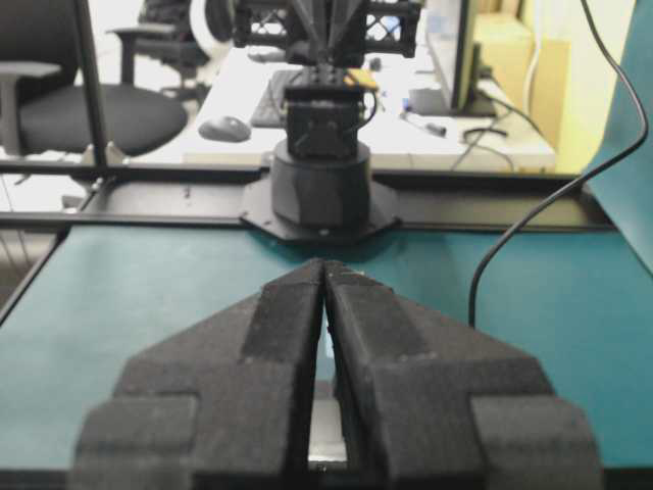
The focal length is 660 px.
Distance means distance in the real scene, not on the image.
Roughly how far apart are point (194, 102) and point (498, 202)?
1.863 meters

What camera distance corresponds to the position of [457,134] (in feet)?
3.739

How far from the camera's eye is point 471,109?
126.0cm

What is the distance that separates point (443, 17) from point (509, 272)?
66.5 cm

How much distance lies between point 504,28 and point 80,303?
160.2 centimetres

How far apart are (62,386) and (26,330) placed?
9.5 cm

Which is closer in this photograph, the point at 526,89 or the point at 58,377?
the point at 58,377

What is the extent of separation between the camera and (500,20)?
198.0 cm

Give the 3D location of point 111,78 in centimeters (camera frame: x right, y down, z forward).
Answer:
(-74.5, -61.9, 233.9)

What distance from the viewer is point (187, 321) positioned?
63.9 cm

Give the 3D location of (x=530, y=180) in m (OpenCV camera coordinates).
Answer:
(0.293, -0.103, 0.937)

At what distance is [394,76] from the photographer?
1.457 meters

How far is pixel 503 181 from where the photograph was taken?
0.937 meters

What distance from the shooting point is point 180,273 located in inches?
28.13

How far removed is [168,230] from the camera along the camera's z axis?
2.607 feet

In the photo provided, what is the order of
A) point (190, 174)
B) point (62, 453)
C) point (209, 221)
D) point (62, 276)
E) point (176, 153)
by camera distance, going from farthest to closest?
1. point (176, 153)
2. point (190, 174)
3. point (209, 221)
4. point (62, 276)
5. point (62, 453)

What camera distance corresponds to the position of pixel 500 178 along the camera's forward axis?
3.073 ft

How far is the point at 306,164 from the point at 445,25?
2.110ft

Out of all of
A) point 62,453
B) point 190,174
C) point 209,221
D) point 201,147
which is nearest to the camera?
point 62,453

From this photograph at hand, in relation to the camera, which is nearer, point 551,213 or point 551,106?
point 551,213

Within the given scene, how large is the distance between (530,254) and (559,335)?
0.156 meters

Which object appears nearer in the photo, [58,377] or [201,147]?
[58,377]

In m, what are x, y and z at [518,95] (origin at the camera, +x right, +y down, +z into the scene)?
(0.537, -0.432, 1.815)
